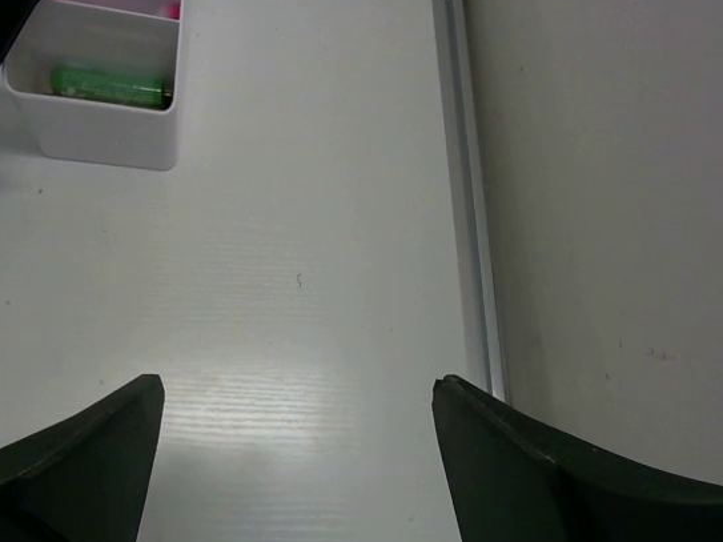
Question: To push the green tube at pixel (139, 91) out of the shot without it ever being centred, should the camera turn left or right?
Answer: right

Question: Is the right half of the image free of the part of the white compartment box at pixel (73, 35)?
Answer: yes

